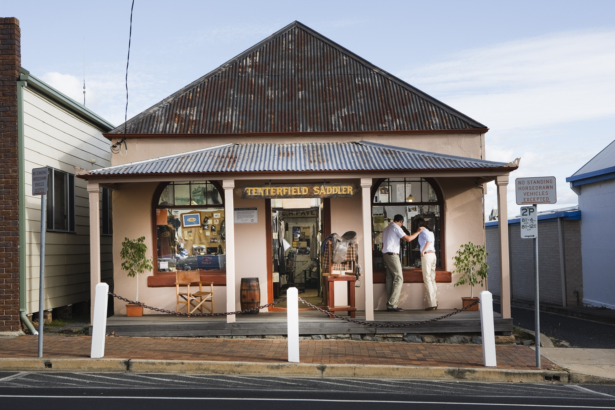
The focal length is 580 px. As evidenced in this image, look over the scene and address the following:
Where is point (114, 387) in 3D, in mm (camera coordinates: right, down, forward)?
(-2440, 2312, 7301)

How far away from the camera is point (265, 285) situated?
12.1 meters

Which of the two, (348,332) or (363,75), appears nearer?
(348,332)

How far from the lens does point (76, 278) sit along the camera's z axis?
13.4m

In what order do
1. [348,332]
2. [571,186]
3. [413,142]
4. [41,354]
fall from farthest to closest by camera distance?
[571,186]
[413,142]
[348,332]
[41,354]

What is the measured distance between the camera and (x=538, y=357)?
8.48 metres

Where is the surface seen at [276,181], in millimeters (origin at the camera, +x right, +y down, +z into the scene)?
(-665, -510, 12258)

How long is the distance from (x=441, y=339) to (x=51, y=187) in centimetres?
872

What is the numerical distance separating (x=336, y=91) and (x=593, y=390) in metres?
8.45

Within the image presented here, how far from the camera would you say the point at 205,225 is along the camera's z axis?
1229cm

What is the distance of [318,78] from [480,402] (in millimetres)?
9074

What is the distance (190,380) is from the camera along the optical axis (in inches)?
309

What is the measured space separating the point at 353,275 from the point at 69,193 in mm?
6965

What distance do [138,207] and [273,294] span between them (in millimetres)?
3416

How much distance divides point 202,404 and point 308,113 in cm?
793

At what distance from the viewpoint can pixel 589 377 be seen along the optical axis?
819cm

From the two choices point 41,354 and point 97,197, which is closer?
point 41,354

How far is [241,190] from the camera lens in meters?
10.9

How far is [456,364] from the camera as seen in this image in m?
8.66

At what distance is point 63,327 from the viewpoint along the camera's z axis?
11633 mm

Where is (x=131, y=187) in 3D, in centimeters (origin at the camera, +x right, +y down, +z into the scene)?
(-373, -37, 1226)

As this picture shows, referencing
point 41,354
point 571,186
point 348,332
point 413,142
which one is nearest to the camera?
point 41,354

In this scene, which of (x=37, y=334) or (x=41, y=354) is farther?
(x=37, y=334)
